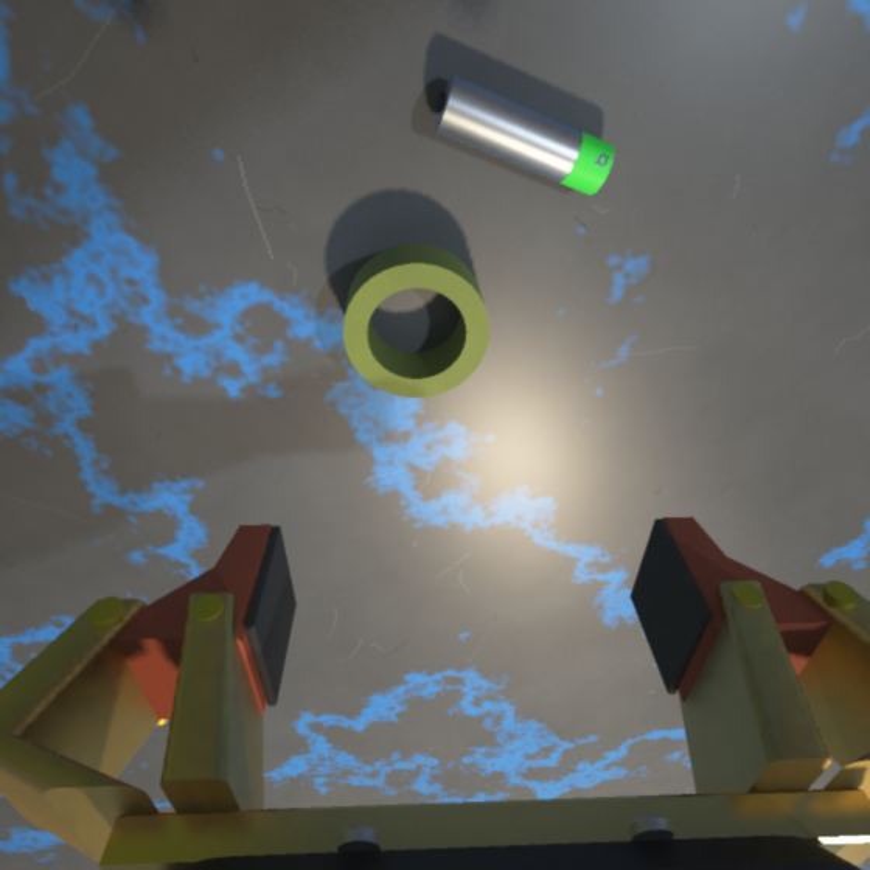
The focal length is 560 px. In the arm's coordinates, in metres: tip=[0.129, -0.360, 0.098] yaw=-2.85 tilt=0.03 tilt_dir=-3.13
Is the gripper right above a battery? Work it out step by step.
Battery: at (522, 135)
Going straight down, the gripper lands at: (434, 325)
Gap right in the image ≈ 0.023 m
Gap up in the image ≈ 0.062 m
Image right, in the arm's axes = (cos(yaw), sin(yaw)) = (cos(-2.85), sin(-2.85)) = (-0.958, -0.287)
Image up, in the arm's axes = (-sin(yaw), cos(yaw)) = (0.287, -0.958)
Move = gap right × image right + gap up × image up = 0.023 × (-0.958, -0.287) + 0.062 × (0.287, -0.958) = (-0.004, -0.066) m
New position = tip + move = (0.129, -0.360) + (-0.004, -0.066) = (0.125, -0.426) m
Distance to move = √((-0.004)² + (-0.066)²) = 0.066 m
Lined up (within 0.02 m)? 0.066 ≥ 0.02, so no
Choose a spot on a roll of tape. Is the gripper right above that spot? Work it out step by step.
Roll of tape: at (426, 364)
Going straight down, the gripper lands at: (434, 325)
Gap right in the image ≈ -0.003 m
Gap up in the image ≈ -0.011 m
Image right, in the arm's axes = (cos(yaw), sin(yaw)) = (cos(-2.85), sin(-2.85)) = (-0.958, -0.287)
Image up, in the arm's axes = (-sin(yaw), cos(yaw)) = (0.287, -0.958)
Move = gap right × image right + gap up × image up = -0.003 × (-0.958, -0.287) + (-0.011) × (0.287, -0.958) = (0.000, 0.011) m
New position = tip + move = (0.129, -0.360) + (0.000, 0.011) = (0.129, -0.349) m
Distance to move = √(0.000² + 0.011²) = 0.011 m
Lined up (within 0.02 m)? 0.011 < 0.02, so yes
